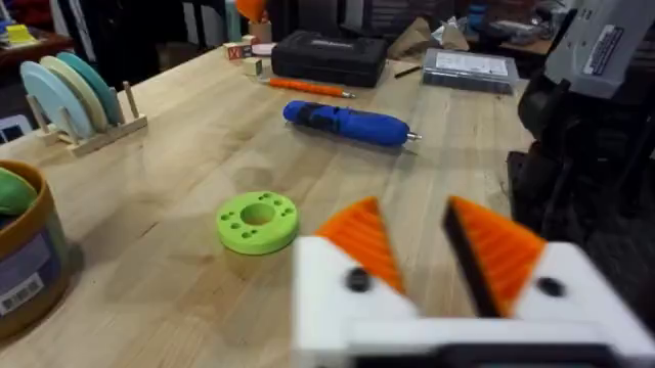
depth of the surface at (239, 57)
The depth is 90.1 cm.
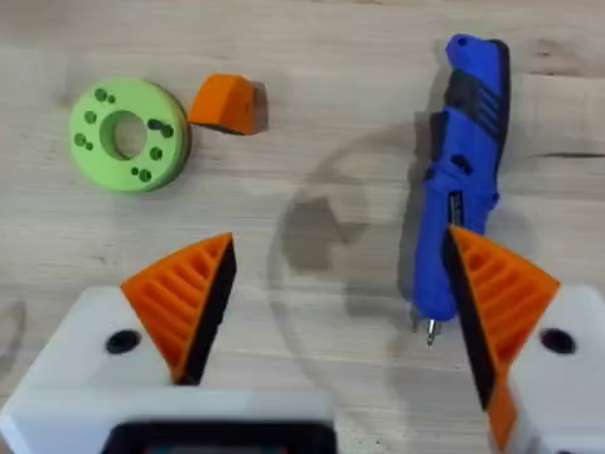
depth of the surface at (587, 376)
The depth is 10.2 cm.
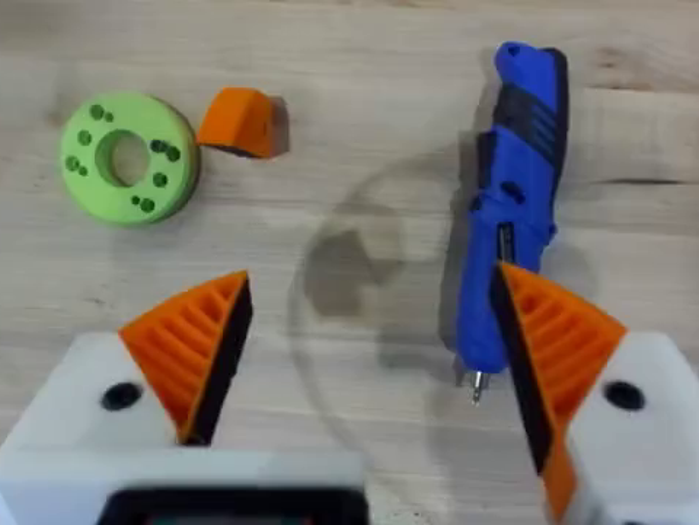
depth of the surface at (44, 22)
The depth is 36.6 cm.
